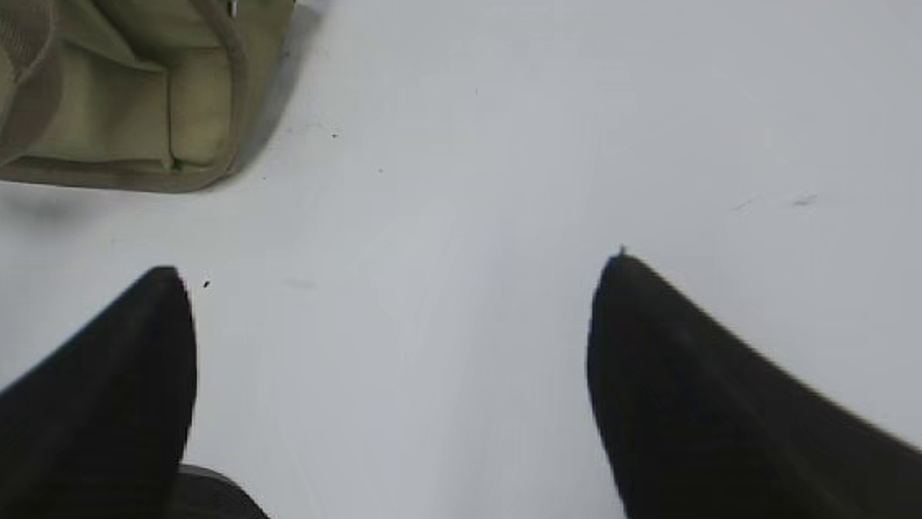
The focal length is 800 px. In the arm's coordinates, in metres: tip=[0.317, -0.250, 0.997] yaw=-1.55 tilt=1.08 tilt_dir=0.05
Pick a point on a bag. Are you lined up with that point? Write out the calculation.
Bag: at (69, 10)
Spot straight below the gripper: below the image
Error right in the image ≈ -0.140 m
Error up in the image ≈ 0.210 m
Image right, in the arm's axes = (cos(yaw), sin(yaw)) = (cos(-1.55), sin(-1.55)) = (0.021, -1.000)
Image up, in the arm's axes = (-sin(yaw), cos(yaw)) = (1.000, 0.021)
Move = error right * image right + error up * image up = -0.140 * (0.021, -1.000) + 0.210 * (1.000, 0.021) = (0.207, 0.144) m
New position = tip + move = (0.317, -0.250) + (0.207, 0.144) = (0.524, -0.106) m
Distance to move = sqrt(0.207^2 + 0.144^2) = 0.252 m
Lined up (within 0.02 m)? 0.252 >= 0.02, so no
